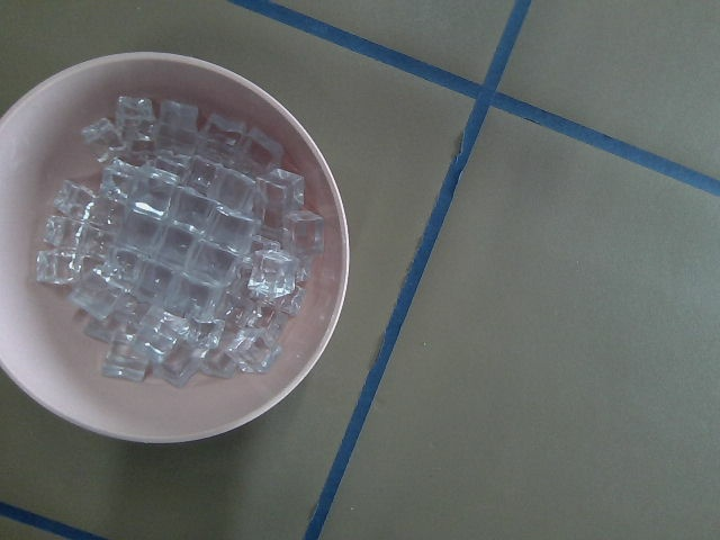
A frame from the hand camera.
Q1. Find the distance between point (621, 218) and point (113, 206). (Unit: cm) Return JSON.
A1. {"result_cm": 33.6}

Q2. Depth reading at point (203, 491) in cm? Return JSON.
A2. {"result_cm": 37.9}

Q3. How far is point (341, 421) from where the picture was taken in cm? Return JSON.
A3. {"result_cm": 37.6}

